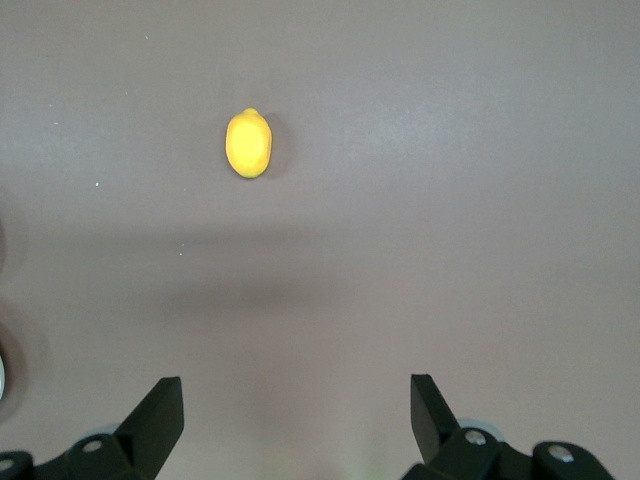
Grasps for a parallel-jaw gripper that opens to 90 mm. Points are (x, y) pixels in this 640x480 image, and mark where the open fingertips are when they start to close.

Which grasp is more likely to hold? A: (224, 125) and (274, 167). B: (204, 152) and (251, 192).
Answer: A

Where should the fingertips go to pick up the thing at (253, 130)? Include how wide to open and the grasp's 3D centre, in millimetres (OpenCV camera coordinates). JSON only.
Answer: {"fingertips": [[223, 140], [279, 147]], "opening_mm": 77, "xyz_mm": [-96, -132, 524]}

